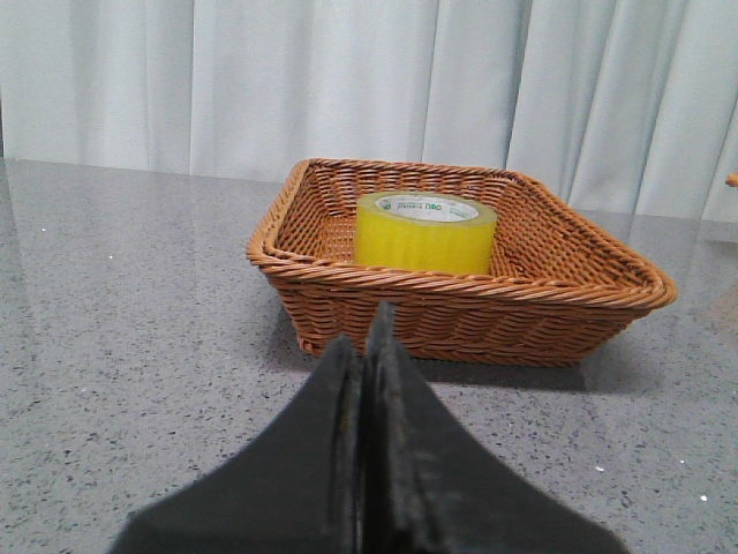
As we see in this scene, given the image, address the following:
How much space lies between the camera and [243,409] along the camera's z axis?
283mm

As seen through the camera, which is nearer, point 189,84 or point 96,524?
point 96,524

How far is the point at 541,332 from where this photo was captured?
0.32m

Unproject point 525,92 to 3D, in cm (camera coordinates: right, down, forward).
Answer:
(20.0, -20.4, 73.1)

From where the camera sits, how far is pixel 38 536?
202 mm

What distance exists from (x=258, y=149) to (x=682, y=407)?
0.60 meters

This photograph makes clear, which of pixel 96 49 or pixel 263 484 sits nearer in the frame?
pixel 263 484

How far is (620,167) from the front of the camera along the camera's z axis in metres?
0.78

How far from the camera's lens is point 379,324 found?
12.4 cm

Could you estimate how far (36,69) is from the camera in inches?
29.12

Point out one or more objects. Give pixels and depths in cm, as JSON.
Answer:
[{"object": "tape", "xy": [427, 231], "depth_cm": 39.9}]

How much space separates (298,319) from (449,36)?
0.52m

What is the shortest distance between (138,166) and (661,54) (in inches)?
28.03

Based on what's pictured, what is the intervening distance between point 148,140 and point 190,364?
0.54 m

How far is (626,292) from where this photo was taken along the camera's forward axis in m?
0.30

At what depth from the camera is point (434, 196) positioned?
0.49 meters

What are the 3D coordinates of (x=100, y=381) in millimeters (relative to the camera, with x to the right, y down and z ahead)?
(-140, 68, 297)

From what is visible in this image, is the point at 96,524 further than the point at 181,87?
No
